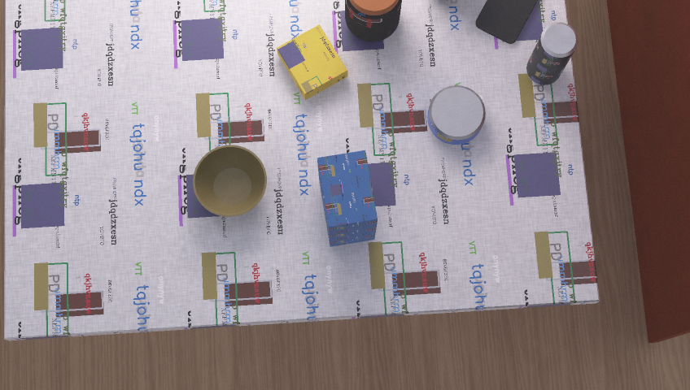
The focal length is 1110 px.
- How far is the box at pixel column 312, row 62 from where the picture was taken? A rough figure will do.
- Around 1.7 meters.
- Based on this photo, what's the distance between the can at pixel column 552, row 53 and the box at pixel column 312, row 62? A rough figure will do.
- Around 0.4 meters.
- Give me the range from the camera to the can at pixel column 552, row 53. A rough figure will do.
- Around 1.6 meters.
